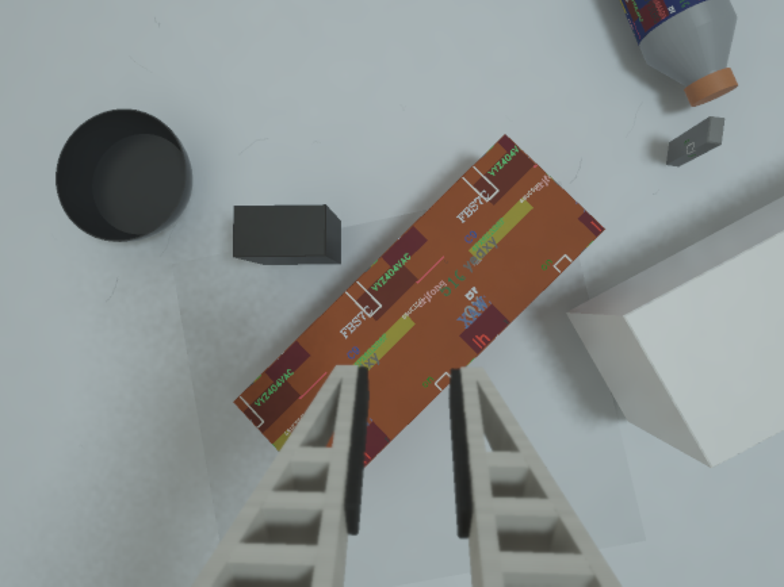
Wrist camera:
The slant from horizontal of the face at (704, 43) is 34 deg.
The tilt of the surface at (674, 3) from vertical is 60 deg.
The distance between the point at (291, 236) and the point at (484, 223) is 5 inches.
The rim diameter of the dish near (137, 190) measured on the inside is 4 inches.
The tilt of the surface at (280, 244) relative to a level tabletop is 0 deg.
